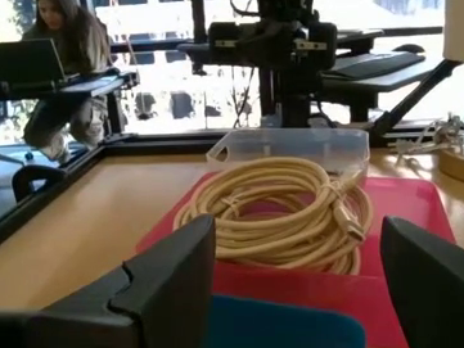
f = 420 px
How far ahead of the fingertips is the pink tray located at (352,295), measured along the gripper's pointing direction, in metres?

Roughly 0.148 metres ahead of the tips.

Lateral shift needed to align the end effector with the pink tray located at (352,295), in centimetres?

I'd say 5.6 centimetres to the right.

